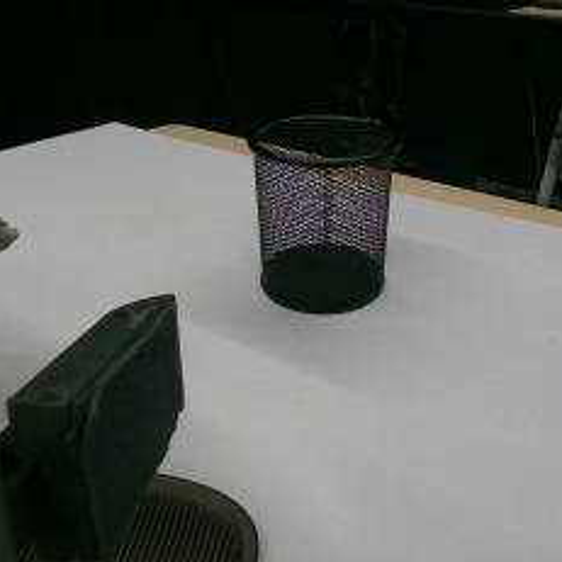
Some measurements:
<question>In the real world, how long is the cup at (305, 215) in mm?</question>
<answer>about 125 mm</answer>
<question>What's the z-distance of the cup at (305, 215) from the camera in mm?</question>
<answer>about 293 mm</answer>
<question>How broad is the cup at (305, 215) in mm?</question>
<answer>about 76 mm</answer>
